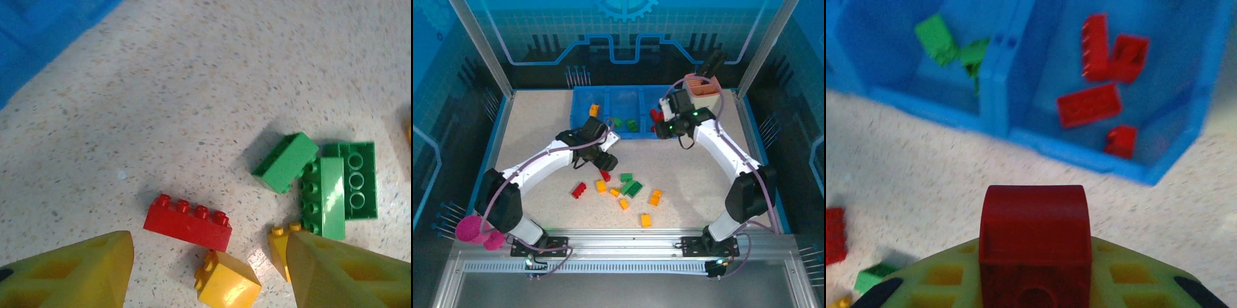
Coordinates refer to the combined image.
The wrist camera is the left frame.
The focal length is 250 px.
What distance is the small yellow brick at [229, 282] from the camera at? The small yellow brick at [229, 282] sits about 18.3cm away.
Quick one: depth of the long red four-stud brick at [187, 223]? 18.3cm from the camera.
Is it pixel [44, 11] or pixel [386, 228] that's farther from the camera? Farther: pixel [386, 228]
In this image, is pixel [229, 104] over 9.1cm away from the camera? Yep
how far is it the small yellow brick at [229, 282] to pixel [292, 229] roughly 7.0cm
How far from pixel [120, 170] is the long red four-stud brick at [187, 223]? Best guess: 7.5cm.
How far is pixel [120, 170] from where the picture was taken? Looks like 21.1cm.
